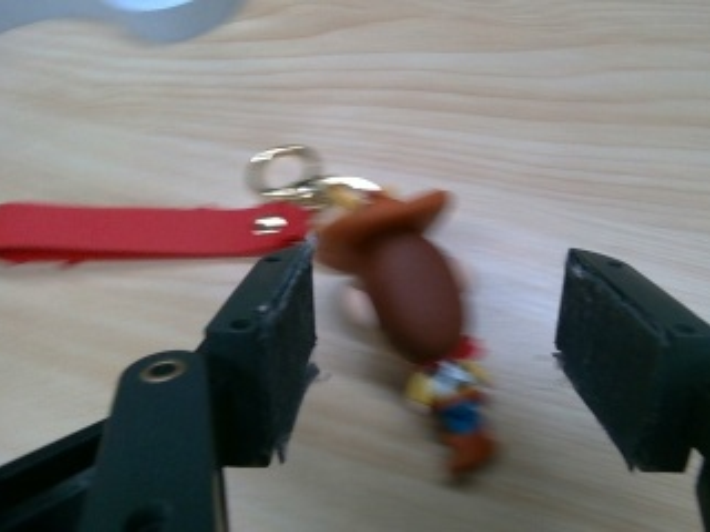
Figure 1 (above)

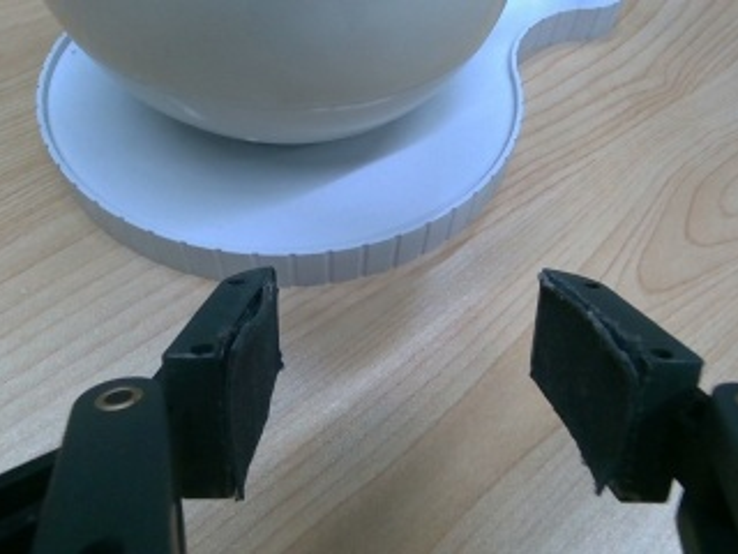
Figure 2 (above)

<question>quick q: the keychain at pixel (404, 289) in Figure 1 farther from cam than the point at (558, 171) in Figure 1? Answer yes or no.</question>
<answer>No</answer>
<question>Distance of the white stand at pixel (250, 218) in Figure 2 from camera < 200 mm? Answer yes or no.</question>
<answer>Yes</answer>
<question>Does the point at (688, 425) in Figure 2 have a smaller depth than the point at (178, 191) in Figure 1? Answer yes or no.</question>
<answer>Yes</answer>
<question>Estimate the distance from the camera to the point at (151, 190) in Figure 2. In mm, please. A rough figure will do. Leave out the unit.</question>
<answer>147</answer>
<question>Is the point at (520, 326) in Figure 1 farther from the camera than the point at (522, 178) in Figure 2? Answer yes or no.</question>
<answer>No</answer>
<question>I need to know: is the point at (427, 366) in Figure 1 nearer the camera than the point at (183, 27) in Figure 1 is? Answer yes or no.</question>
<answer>Yes</answer>
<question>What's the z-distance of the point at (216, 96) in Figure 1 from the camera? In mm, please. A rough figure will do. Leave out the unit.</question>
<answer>196</answer>
